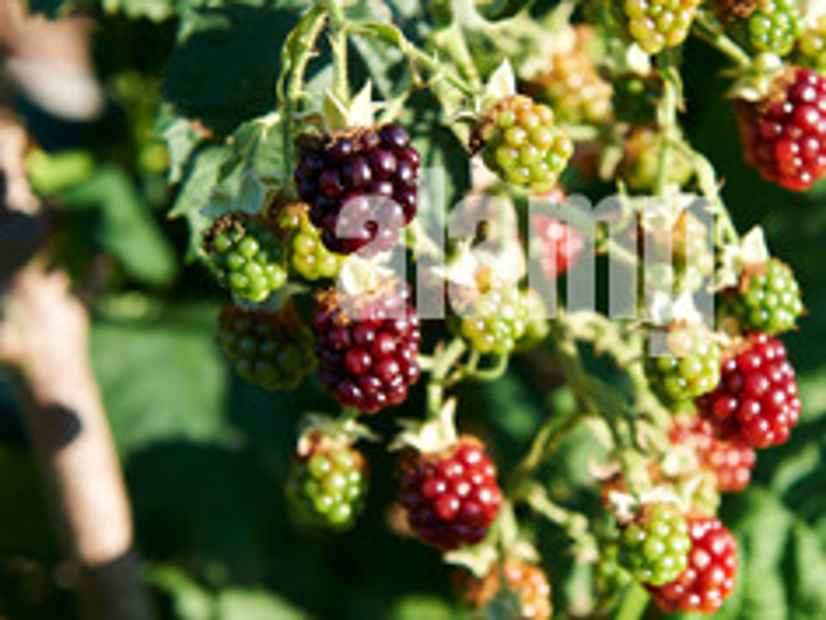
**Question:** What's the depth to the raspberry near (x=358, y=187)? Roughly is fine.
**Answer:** About 32 cm.

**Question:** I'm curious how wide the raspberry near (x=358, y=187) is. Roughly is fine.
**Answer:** About 2 cm.

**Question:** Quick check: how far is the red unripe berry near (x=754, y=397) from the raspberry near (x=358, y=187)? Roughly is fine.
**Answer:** About 8 cm.

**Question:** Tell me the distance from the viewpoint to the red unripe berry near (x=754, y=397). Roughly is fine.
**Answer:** About 36 cm.

